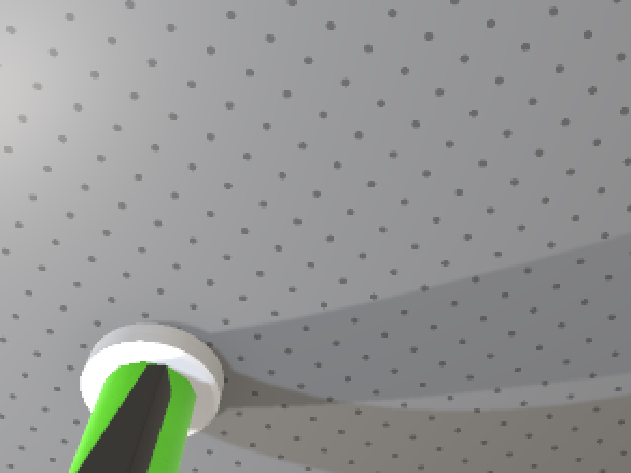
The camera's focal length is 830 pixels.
I'd like the distance from the camera to the spot at pixel (237, 461). Measure in cm. -> 61.5 centimetres
How much distance separates the camera from the spot at pixel (306, 82) in cm? -> 44.3 centimetres
Give me the direct distance from the spot at pixel (134, 56) to the spot at pixel (306, 82). Measure in cm. -> 9.1 centimetres
How far would I have to move to get from the spot at pixel (388, 18) to the spot at pixel (319, 173) in a straight line in cm? -> 10.0 centimetres
Work out how far the spot at pixel (134, 56) is from the camera's viewpoint. Measure in cm. -> 44.2 centimetres
What's the depth to the spot at pixel (319, 173) in cm? -> 47.4 centimetres
what depth is the spot at pixel (388, 18) at
Measure in cm. -> 41.9 centimetres
